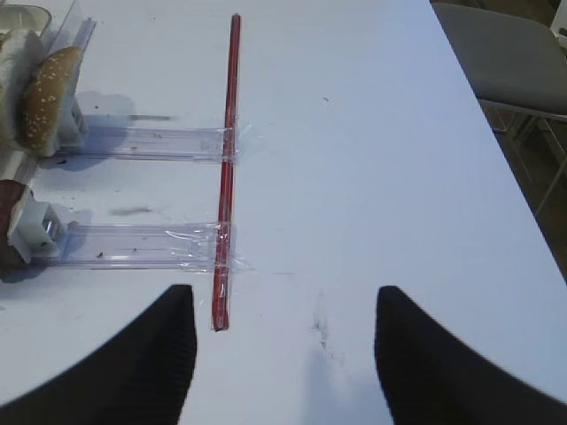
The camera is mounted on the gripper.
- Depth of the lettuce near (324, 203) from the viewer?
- Lettuce not found.
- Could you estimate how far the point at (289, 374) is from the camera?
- 10.7 inches.
